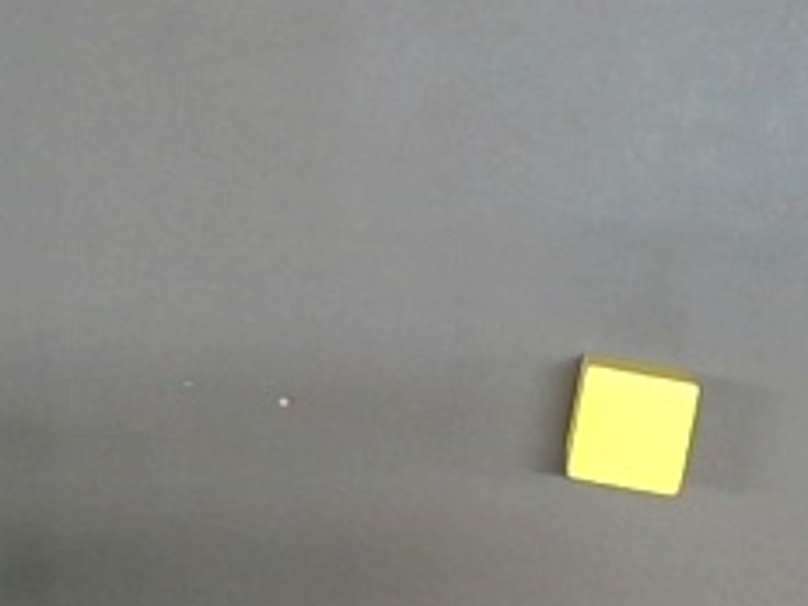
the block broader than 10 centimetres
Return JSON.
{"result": false}
